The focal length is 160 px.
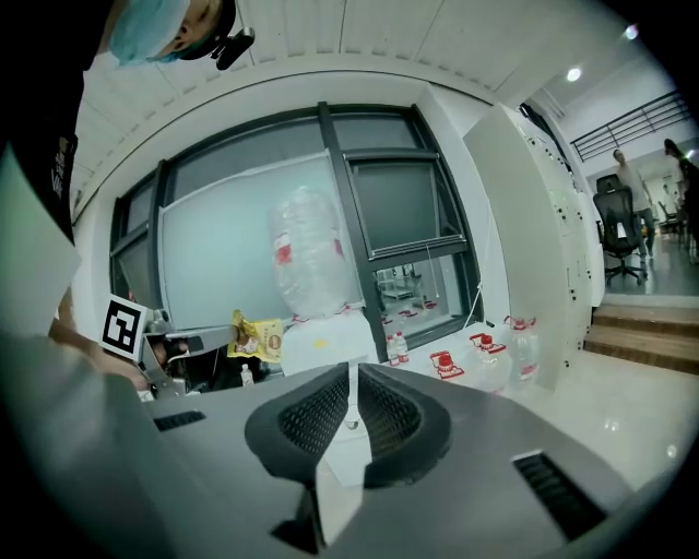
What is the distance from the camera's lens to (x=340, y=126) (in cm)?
125.2

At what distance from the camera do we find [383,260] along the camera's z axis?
1.130 meters

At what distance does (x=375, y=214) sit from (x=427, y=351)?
109.4 centimetres

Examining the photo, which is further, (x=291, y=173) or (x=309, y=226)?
(x=291, y=173)

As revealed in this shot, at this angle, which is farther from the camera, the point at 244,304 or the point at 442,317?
the point at 442,317

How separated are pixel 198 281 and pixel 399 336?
5.093 feet

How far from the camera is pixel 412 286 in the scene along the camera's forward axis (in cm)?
153.6

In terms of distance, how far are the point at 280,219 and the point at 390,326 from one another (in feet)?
4.405

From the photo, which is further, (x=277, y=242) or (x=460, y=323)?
(x=460, y=323)

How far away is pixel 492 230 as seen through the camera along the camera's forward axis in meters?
0.974

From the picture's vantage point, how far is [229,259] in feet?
3.491

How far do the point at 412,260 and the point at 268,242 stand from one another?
1063mm

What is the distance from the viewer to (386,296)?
4.837 ft

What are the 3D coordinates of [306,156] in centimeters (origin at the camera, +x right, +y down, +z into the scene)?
(-37.2, -100.2, 113.8)

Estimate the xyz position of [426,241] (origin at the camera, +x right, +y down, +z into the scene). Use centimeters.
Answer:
(56.6, -28.3, 117.1)

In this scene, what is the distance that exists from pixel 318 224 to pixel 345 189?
0.725 meters

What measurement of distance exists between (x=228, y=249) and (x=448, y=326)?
6.196 ft

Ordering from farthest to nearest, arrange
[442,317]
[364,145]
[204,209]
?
[442,317] > [364,145] > [204,209]

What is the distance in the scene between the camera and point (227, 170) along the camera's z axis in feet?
3.588

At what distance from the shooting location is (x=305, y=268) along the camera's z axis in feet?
1.624

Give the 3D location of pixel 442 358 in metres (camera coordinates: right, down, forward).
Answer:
(0.454, 0.398, 0.713)

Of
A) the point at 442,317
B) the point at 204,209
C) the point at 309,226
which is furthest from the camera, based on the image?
the point at 442,317

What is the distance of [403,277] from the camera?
148.5 centimetres
